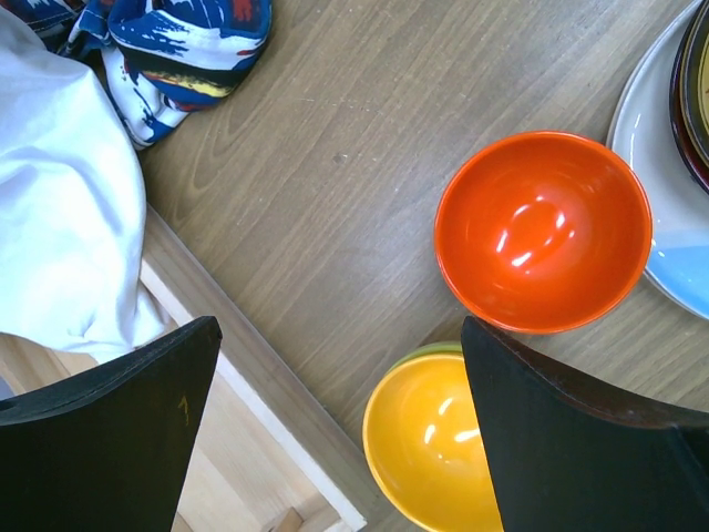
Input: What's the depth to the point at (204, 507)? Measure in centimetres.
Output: 43.0 cm
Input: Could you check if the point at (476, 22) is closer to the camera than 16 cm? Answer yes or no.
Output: no
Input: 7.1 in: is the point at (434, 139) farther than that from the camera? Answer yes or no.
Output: yes
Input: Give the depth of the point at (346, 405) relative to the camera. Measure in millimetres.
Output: 362 mm
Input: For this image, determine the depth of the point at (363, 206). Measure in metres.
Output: 0.327 m
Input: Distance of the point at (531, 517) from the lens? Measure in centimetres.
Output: 9.1 cm
